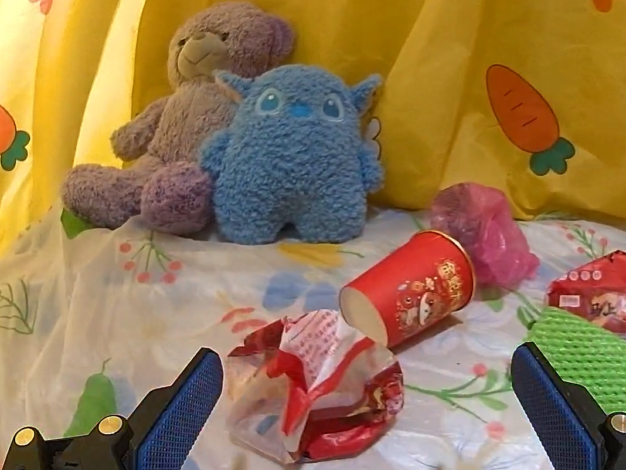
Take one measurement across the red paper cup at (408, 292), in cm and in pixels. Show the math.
Real span ≈ 5.9 cm
Opposite edges: (384, 258), (433, 325)
Apparent span = √((433 − 384)² + (325 − 258)²) = 83 px
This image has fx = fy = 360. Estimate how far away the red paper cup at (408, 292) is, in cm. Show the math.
Depth = focal length × real span ÷ apparent span = 360 × 5.9 ÷ 83 = 25.6 cm
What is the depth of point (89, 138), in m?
0.41
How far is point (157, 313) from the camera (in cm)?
24.5
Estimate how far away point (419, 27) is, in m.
0.32
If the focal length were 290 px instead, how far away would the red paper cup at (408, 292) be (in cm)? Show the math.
Depth = focal length × real span ÷ apparent span = 290 × 5.9 ÷ 83 = 20.6 cm
